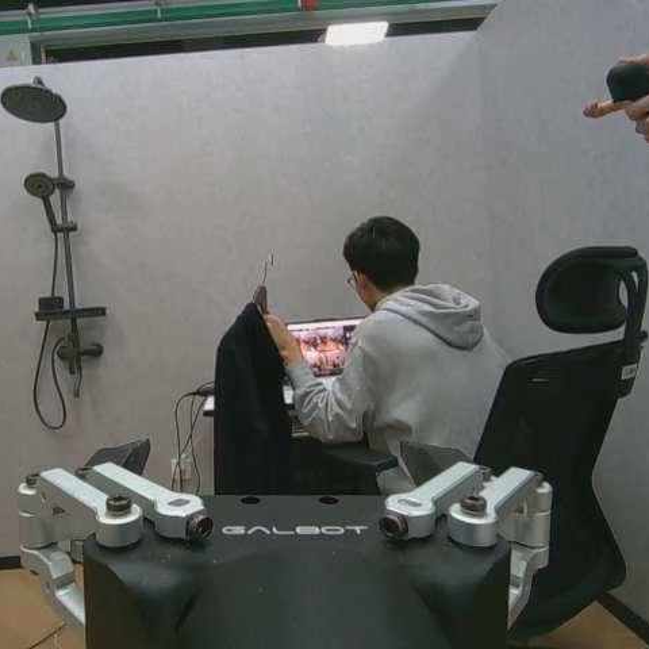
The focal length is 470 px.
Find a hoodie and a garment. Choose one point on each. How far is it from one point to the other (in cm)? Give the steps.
Hoodie: pixel (423, 368), depth ~ 108.2 cm
Garment: pixel (252, 419), depth ~ 108.5 cm
Offset across the image ~ 41.1 cm
Depth offset = 108.5 - 108.2 = 0.3 cm
Total distance = sqrt(offset across the image**2 + depth offset**2) = sqrt(41.1**2 + 0.3**2) = 41.1 cm
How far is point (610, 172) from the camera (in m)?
1.435
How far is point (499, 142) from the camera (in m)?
2.005
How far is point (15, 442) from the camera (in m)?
1.995
